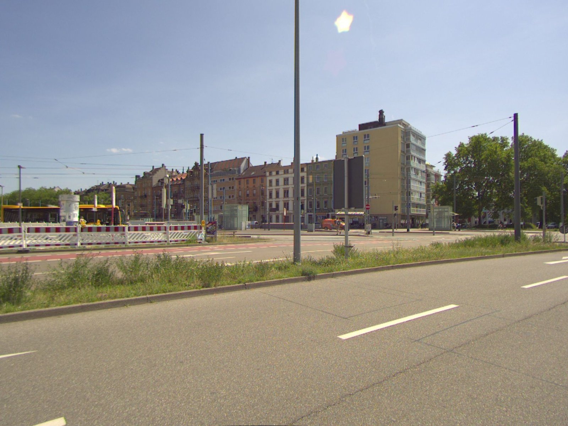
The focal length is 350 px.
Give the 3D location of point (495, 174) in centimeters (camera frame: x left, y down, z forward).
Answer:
(-4322, -750, 7438)

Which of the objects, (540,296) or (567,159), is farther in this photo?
(567,159)

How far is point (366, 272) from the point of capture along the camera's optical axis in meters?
9.15

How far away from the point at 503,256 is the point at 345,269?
26.1ft

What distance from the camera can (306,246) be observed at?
57.1ft

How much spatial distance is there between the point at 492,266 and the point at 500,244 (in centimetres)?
813

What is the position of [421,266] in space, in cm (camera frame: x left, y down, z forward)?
(-402, 152, 1055)

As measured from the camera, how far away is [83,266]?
24.1 ft

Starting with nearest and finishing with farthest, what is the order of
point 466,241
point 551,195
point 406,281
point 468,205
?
point 406,281 → point 466,241 → point 468,205 → point 551,195

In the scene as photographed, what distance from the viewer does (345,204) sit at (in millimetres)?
11348

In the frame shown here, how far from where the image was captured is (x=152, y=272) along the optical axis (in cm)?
786

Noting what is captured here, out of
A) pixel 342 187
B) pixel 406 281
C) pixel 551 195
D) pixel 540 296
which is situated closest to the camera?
pixel 540 296

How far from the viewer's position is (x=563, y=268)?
1068 cm

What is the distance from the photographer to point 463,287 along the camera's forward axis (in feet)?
24.7

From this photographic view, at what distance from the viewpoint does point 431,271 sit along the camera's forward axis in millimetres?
9537

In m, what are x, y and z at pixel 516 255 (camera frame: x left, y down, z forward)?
(-9.02, 1.58, 14.14)

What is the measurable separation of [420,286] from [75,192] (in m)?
20.9

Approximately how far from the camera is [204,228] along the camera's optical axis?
66.9 feet

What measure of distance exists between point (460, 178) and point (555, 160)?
23.5 m

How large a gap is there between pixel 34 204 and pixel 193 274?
35.9 meters

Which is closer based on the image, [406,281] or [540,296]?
[540,296]

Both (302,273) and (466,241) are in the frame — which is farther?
(466,241)

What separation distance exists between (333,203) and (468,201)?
72.2m
